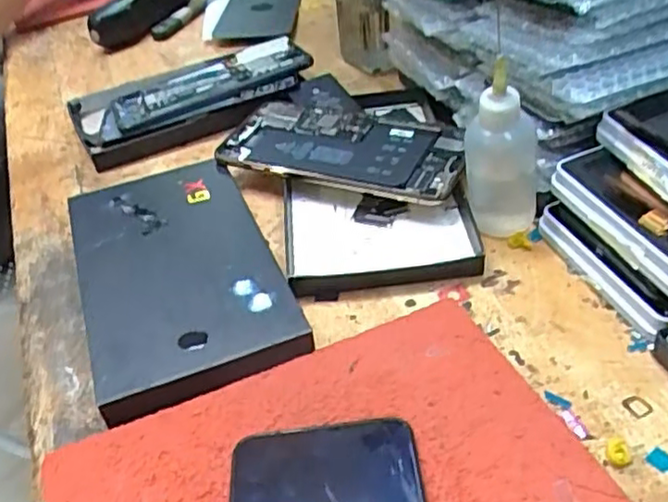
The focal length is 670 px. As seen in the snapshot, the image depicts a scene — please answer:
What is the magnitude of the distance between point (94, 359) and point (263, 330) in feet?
0.260

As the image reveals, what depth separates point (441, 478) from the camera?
0.261 metres

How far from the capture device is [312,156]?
410mm

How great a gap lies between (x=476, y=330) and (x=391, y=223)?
92 mm

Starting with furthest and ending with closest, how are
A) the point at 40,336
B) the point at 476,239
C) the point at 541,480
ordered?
the point at 476,239
the point at 40,336
the point at 541,480

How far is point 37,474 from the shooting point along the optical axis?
286 millimetres

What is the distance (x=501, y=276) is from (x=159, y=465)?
188mm

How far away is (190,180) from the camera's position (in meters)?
0.413

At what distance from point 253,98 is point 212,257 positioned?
15.8cm

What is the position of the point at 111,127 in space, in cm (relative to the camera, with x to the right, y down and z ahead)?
(-16.2, -9.0, 49.0)

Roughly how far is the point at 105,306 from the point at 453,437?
0.180 m

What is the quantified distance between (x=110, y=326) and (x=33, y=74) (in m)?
0.370

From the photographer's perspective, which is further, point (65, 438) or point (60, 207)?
point (60, 207)

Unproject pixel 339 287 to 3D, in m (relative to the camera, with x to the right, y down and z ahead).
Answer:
(0.003, 0.019, 0.349)

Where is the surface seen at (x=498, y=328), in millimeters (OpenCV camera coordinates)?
(78, 37, 320)

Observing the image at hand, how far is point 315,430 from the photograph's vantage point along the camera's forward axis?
0.917 feet

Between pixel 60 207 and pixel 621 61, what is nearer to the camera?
pixel 621 61

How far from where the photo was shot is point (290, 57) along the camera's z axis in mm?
492

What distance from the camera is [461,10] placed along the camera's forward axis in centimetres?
37.5

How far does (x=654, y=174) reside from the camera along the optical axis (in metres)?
0.311

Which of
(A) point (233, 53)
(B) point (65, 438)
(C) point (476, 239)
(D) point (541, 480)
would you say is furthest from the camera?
(A) point (233, 53)

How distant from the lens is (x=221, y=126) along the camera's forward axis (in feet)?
1.553

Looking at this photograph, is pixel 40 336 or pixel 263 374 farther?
pixel 40 336
